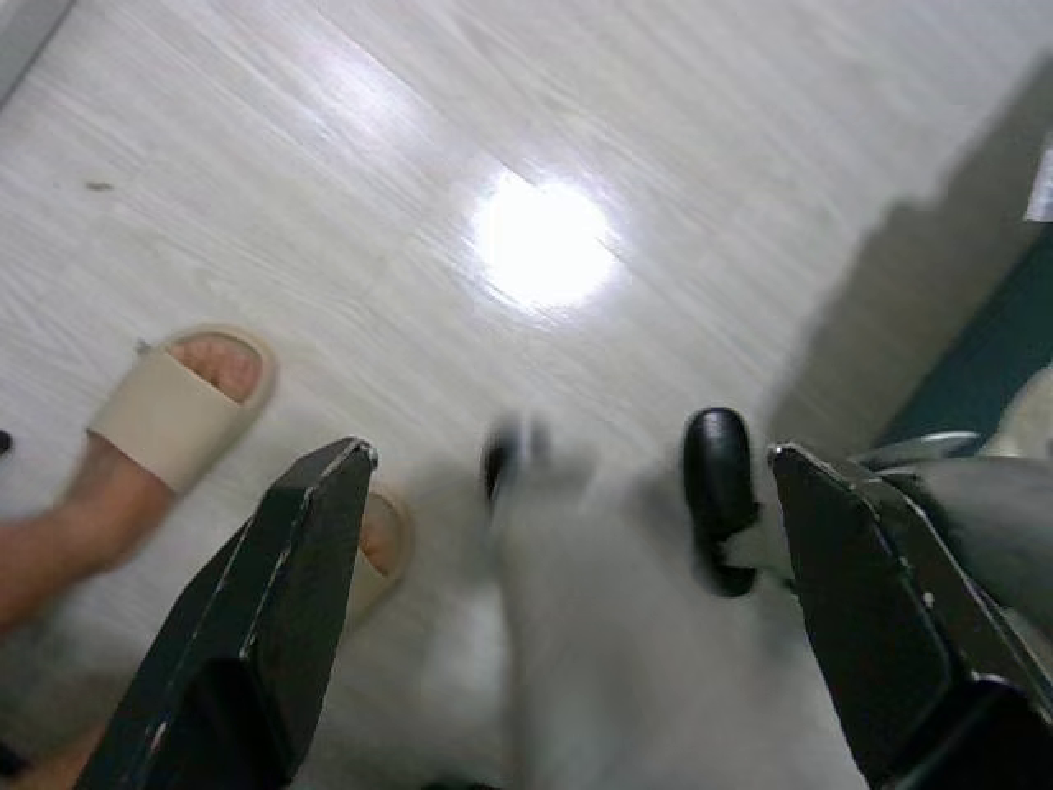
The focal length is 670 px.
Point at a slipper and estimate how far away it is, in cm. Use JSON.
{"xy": [166, 418], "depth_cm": 55.4}
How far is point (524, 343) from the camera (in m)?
0.623
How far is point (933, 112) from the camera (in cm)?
66.1
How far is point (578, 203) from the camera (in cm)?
62.5
